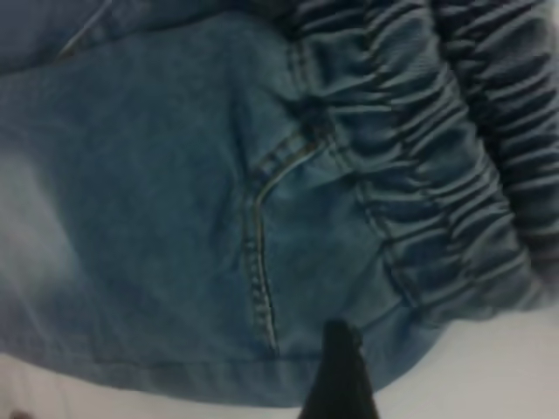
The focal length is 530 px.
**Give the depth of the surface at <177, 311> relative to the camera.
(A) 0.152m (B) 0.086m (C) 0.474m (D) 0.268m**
D

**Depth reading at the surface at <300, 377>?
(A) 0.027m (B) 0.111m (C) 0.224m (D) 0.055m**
C

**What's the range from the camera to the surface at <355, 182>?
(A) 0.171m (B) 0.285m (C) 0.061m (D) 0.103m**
A

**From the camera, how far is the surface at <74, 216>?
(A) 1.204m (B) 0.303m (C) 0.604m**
B

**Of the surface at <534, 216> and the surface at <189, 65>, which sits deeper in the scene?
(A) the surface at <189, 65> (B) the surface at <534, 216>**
A

